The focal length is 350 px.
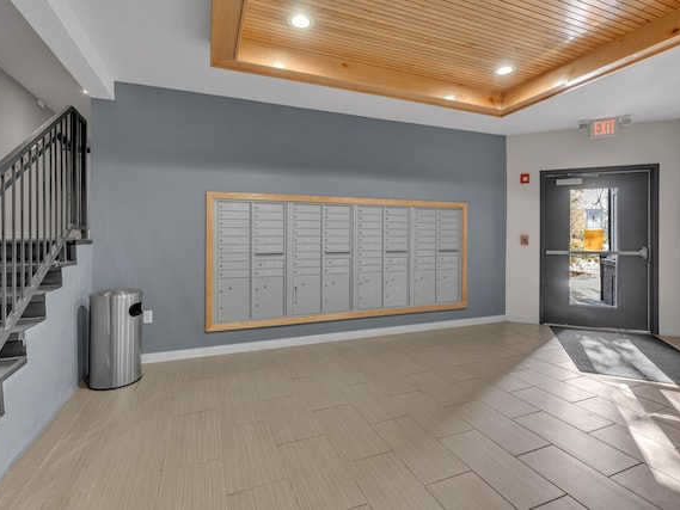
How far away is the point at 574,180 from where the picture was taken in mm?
4320

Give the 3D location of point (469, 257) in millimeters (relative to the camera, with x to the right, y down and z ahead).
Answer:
(1643, 30, 4424)

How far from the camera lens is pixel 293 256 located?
3604 mm

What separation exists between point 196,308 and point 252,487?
79.4 inches

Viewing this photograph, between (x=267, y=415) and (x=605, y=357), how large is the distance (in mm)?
3159

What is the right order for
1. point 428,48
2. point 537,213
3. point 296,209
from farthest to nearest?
point 537,213, point 296,209, point 428,48

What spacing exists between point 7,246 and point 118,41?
1688 mm

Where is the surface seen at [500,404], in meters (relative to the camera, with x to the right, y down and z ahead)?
(1.09, 1.01, 2.35)

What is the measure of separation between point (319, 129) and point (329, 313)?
194 centimetres

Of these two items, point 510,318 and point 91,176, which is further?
point 510,318

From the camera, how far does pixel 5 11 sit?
2587 mm

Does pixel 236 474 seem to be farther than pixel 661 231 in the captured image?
No

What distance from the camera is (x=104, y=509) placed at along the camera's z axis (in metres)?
1.47

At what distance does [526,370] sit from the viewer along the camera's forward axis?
116 inches

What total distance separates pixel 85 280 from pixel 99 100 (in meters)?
1.52

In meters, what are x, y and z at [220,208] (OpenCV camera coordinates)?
(-1.13, -0.44, 3.35)

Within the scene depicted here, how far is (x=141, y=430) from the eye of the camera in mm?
2070

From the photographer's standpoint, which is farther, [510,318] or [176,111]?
[510,318]

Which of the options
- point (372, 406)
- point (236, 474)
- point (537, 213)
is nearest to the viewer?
point (236, 474)

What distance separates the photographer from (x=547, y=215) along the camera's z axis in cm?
446

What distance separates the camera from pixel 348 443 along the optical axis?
1924 mm

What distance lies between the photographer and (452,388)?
2.60 meters

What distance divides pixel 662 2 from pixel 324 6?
2.18 meters
